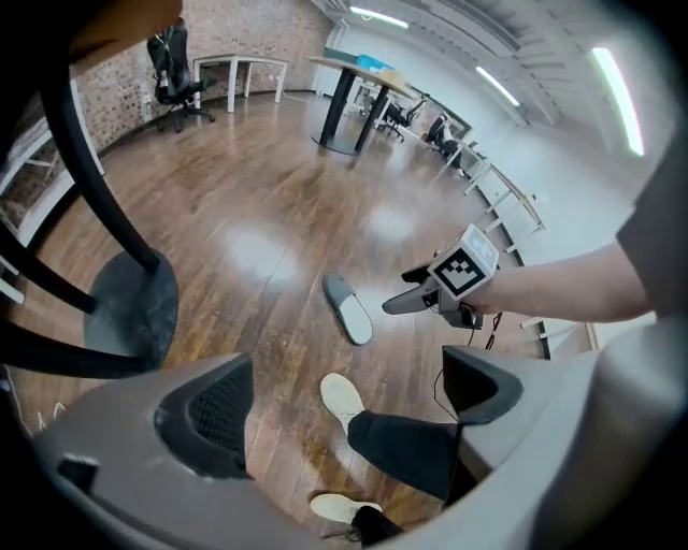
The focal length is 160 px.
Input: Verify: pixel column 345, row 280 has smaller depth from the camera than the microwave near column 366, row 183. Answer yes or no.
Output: not in view
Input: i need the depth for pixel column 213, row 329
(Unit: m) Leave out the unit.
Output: 0.464
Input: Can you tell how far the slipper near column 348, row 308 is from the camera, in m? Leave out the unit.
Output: 0.658
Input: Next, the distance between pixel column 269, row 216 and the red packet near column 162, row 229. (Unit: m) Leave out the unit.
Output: no red packet in view
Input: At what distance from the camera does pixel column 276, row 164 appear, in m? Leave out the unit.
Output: 1.000
